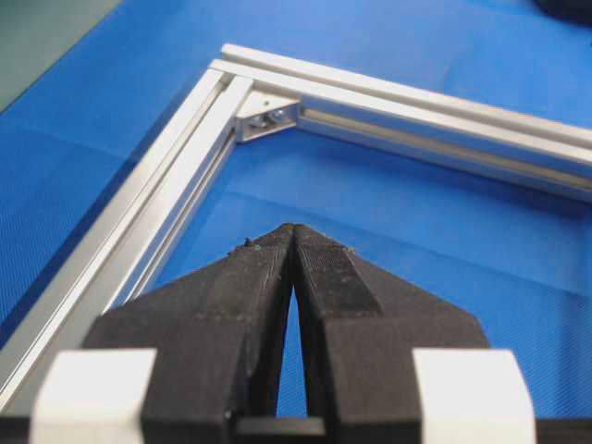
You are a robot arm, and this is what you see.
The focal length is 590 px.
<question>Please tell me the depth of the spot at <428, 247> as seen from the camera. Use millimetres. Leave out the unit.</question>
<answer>296</answer>
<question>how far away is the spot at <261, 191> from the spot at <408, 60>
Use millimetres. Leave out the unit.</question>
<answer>163</answer>
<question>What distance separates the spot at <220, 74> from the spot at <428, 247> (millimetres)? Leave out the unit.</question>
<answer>147</answer>
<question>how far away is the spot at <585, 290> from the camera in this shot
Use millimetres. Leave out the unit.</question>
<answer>286</answer>
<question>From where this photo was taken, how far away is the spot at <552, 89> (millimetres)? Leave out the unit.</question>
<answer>392</answer>
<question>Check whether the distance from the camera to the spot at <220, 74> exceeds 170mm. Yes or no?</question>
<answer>Yes.</answer>
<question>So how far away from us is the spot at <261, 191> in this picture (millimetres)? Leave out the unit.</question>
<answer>311</answer>
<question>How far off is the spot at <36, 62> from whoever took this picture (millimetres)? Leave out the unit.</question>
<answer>372</answer>
